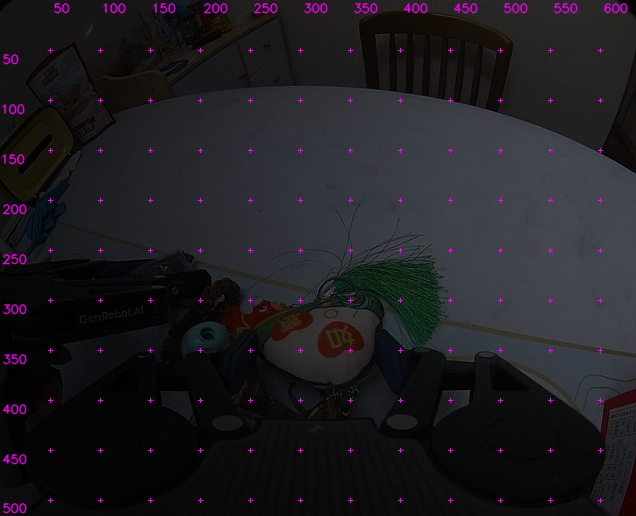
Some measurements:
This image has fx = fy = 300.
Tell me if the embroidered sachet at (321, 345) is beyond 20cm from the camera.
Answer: nope
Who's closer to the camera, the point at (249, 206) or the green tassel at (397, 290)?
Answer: green tassel at (397, 290)
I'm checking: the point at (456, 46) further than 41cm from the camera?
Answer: yep
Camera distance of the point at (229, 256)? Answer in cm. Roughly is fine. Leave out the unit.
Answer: 24
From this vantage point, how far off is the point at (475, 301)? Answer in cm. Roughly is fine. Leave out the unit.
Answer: 19
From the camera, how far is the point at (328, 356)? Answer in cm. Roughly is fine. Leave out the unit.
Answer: 12
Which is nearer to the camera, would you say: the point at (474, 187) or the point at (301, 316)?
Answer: point at (301, 316)
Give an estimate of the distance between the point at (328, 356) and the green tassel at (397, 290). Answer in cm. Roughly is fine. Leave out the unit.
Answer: 9
